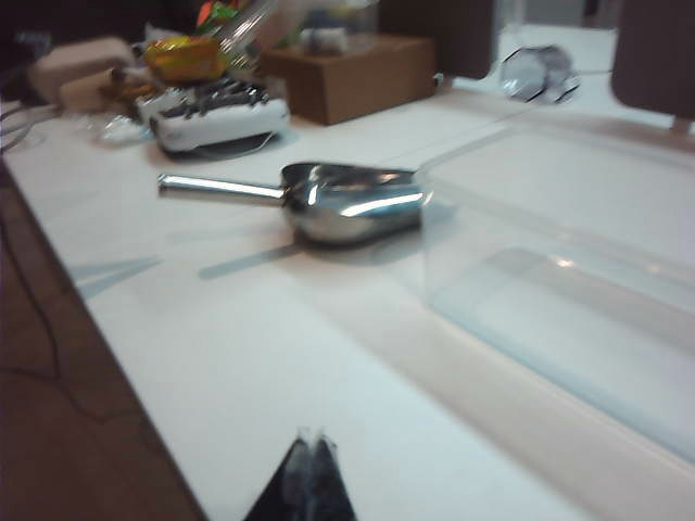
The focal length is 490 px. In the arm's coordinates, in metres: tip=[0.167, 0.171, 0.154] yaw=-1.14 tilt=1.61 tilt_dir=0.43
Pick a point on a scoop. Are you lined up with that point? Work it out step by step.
Scoop: pixel (348, 201)
Where the gripper would land, going straight down: below the image
Gap right in the image: about -0.011 m
Gap up in the image: about 0.321 m
Image right, in the arm's axes = (cos(yaw), sin(yaw)) = (cos(-1.14), sin(-1.14)) = (0.418, -0.909)
Image up, in the arm's axes = (-sin(yaw), cos(yaw)) = (0.909, 0.418)
Move = gap right * image right + gap up * image up = -0.011 * (0.418, -0.909) + 0.321 * (0.909, 0.418) = (0.287, 0.144) m
Target = tip + move = (0.167, 0.171) + (0.287, 0.144) = (0.454, 0.315) m
Length of the move = sqrt(0.287^2 + 0.144^2) = 0.321 m
Lined up (within 0.02 m)? 0.321 >= 0.02, so no
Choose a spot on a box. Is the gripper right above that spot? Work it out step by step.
Box: pixel (565, 282)
Where the gripper would land, going straight down: below the image
Gap right in the image: about 0.149 m
Gap up in the image: about 0.251 m
Image right, in the arm's axes = (cos(yaw), sin(yaw)) = (cos(-1.14), sin(-1.14)) = (0.418, -0.909)
Image up, in the arm's axes = (-sin(yaw), cos(yaw)) = (0.909, 0.418)
Move = gap right * image right + gap up * image up = 0.149 * (0.418, -0.909) + 0.251 * (0.909, 0.418) = (0.290, -0.031) m
Target = tip + move = (0.167, 0.171) + (0.290, -0.031) = (0.457, 0.140) m
Length of the move = sqrt(0.290^2 + (-0.031)^2) = 0.292 m
Lined up (within 0.02 m)? 0.292 >= 0.02, so no
